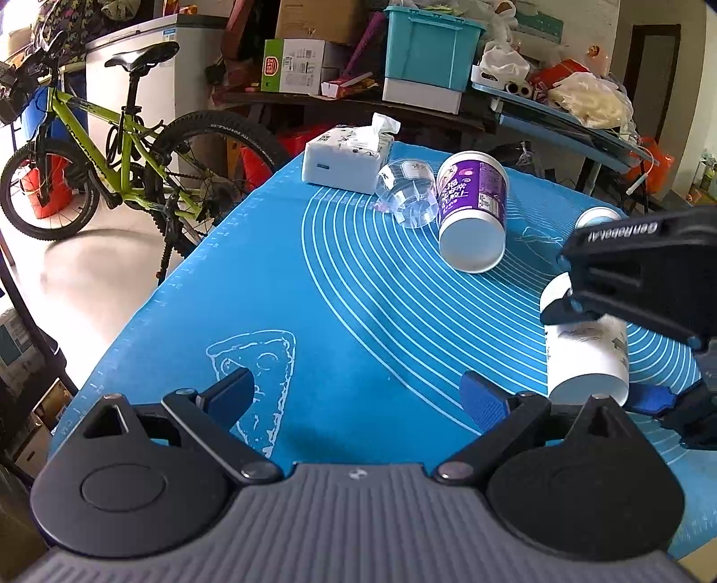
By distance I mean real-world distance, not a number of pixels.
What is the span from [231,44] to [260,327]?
1265 mm

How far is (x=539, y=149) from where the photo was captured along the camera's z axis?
114.7cm

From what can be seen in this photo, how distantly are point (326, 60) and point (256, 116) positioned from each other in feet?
1.085

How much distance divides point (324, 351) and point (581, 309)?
0.451 feet

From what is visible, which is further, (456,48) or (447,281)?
(456,48)

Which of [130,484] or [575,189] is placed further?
[575,189]

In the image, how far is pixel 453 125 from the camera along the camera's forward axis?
959 millimetres

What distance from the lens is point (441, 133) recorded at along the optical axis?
3.453ft

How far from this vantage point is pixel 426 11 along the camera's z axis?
737mm

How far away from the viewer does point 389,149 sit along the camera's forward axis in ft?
1.303

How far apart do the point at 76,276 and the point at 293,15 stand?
1.156 meters

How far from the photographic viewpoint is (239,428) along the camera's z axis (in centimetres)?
14.3

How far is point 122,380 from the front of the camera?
0.147 m

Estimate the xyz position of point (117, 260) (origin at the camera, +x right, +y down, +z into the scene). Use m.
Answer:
(-0.815, -0.115, 0.910)

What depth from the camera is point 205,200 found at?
2.380 feet

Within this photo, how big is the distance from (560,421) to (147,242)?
4.054ft

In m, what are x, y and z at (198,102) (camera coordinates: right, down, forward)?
(-0.641, -0.763, 1.059)

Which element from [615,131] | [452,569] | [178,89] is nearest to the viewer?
[452,569]

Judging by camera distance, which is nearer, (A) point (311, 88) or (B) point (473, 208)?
(B) point (473, 208)

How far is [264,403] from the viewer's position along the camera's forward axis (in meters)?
0.156

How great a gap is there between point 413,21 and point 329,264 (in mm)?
992

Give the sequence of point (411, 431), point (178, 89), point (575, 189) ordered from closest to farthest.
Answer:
point (411, 431), point (178, 89), point (575, 189)

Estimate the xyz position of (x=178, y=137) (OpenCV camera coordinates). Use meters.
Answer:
(-0.419, -0.363, 0.633)
